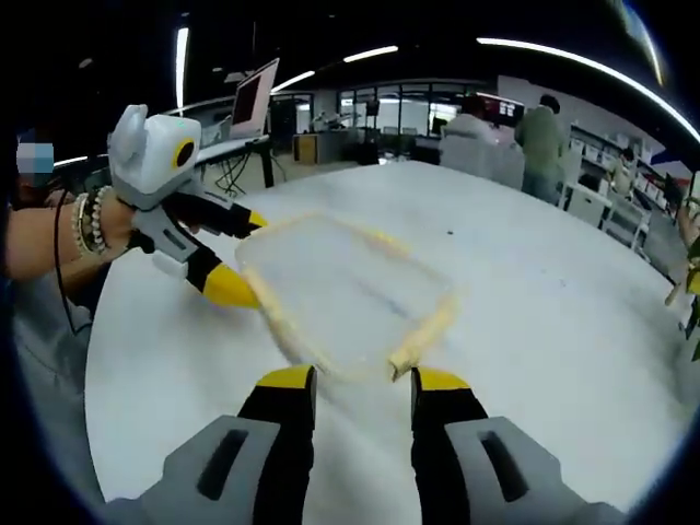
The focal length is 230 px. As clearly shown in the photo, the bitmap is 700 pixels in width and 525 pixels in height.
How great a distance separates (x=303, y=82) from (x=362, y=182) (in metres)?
6.441

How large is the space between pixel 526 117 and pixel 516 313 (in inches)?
95.85

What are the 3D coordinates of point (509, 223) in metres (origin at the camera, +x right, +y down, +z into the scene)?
(0.319, -0.091, 0.416)

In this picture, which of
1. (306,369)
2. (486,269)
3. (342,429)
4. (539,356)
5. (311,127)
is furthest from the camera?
(311,127)

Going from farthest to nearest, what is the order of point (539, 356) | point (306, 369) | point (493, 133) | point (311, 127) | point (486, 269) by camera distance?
point (311, 127) > point (493, 133) > point (486, 269) > point (539, 356) > point (306, 369)

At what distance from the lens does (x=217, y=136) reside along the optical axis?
15.217ft

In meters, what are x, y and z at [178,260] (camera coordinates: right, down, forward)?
(-0.128, -0.004, 0.127)

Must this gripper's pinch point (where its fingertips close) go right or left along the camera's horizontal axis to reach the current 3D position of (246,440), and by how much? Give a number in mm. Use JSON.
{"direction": "left", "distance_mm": 44}

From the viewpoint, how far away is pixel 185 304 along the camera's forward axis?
0.219 m

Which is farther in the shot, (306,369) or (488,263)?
(488,263)

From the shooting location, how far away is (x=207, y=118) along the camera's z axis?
4.284m

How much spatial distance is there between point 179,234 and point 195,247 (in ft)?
0.060

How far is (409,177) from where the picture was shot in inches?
27.13

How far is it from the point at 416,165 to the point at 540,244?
0.669m

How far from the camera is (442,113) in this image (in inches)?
171.88

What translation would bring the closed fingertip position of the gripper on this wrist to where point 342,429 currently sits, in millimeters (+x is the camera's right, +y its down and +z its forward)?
(-23, 55, 1)

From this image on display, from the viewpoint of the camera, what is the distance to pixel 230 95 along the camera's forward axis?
13.879ft

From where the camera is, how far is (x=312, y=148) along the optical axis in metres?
4.482

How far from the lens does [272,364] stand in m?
0.170

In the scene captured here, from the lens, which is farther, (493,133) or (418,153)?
(418,153)

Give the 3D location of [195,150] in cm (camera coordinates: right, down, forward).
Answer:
(-13.7, -9.7, 13.9)

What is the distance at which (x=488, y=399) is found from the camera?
138mm

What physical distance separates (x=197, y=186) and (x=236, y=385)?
18.8 cm

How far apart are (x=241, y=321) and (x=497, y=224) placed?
1.523 feet

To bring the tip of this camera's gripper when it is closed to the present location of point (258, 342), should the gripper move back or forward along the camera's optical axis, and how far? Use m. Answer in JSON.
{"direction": "forward", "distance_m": 0.060}

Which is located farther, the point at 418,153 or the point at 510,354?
the point at 418,153

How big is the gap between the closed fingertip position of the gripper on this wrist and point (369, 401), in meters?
0.047
